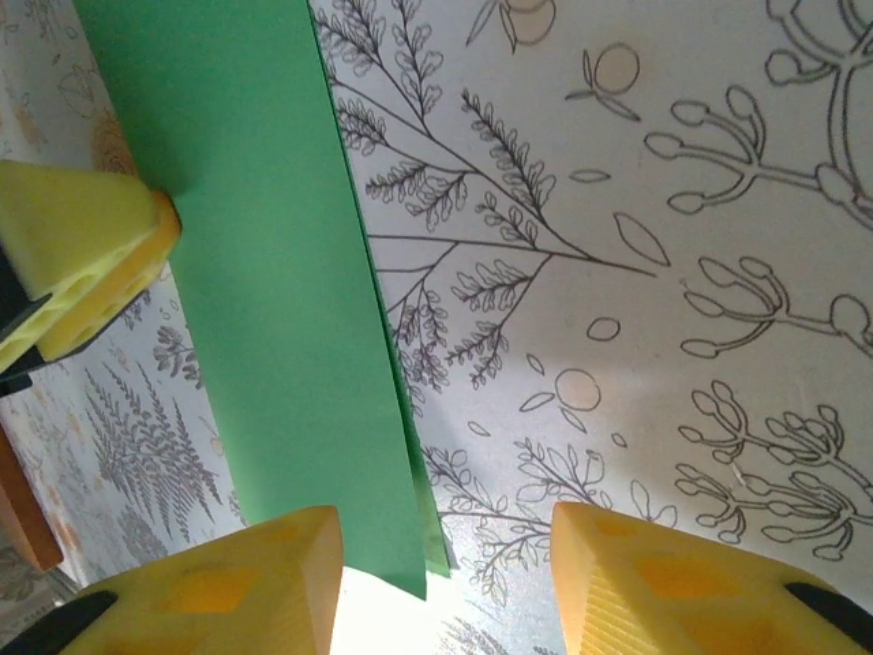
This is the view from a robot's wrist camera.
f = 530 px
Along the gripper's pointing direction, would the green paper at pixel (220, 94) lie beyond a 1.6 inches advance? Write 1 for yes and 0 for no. 1
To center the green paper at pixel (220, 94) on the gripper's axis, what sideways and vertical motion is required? Move the gripper 5.8 centimeters to the left and 6.8 centimeters up.
